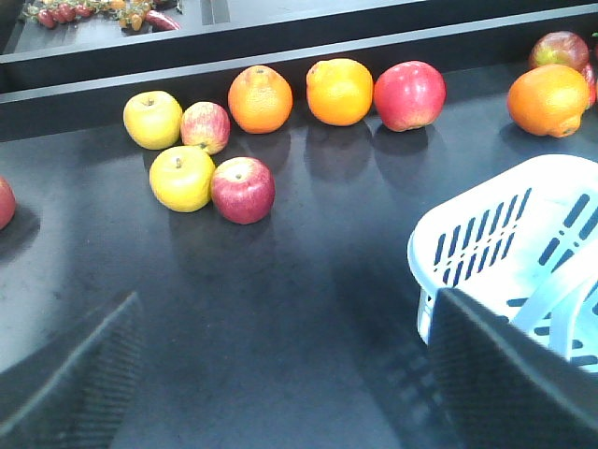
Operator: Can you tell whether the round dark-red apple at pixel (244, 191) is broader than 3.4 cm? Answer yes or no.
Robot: yes
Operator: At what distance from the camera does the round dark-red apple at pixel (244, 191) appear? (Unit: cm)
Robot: 52.9
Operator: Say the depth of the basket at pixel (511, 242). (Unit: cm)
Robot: 47.8
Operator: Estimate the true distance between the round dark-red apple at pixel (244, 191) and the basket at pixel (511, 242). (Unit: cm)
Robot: 28.7
